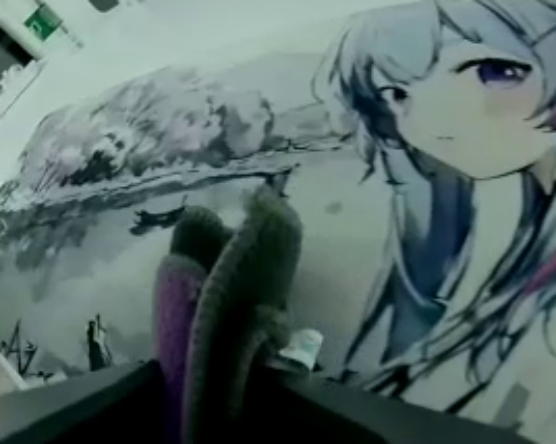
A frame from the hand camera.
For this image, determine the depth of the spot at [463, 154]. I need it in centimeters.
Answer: 12.9 centimeters
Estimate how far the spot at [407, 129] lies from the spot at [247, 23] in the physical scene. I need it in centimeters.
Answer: 18.8 centimeters
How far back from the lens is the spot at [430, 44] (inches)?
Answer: 6.4 inches
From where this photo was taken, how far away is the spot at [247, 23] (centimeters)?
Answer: 24.9 centimeters
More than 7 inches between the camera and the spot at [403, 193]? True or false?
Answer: false
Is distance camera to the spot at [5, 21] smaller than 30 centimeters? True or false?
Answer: false
